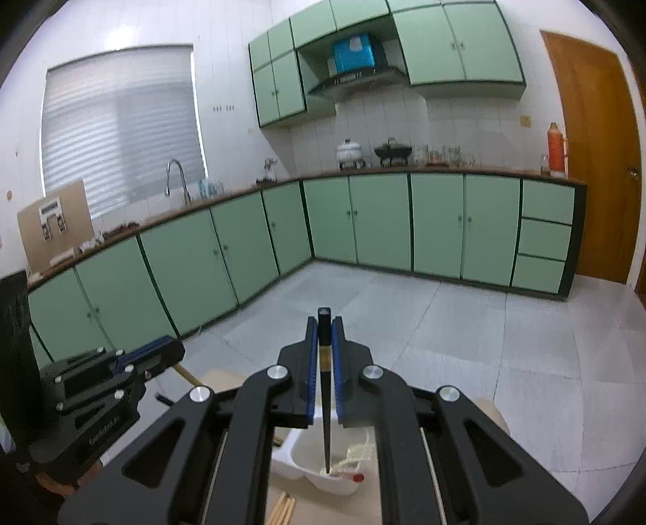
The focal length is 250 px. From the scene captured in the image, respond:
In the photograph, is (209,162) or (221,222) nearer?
(221,222)

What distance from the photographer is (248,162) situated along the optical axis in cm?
215.4

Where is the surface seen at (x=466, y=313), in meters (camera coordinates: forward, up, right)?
(1.250, -0.282, 0.827)

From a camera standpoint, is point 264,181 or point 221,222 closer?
point 221,222

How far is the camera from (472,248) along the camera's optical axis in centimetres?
136.9

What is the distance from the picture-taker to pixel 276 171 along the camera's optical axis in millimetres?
2423

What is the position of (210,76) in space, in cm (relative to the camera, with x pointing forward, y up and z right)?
(159.6, 172.4, -104.2)

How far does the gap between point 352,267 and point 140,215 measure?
176.0 cm

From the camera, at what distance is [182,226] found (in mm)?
1272

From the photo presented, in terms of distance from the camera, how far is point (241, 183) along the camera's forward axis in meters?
2.135

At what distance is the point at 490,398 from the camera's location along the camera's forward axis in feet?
2.373

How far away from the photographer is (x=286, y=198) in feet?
6.319

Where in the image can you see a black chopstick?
[325, 404]

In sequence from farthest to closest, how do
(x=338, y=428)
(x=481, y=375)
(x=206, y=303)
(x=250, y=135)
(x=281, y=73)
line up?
(x=250, y=135) → (x=281, y=73) → (x=206, y=303) → (x=481, y=375) → (x=338, y=428)

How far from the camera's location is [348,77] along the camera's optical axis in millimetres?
1424

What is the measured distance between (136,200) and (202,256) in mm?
779

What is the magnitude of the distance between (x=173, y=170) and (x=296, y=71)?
4.306 feet

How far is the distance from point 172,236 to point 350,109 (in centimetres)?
185.7
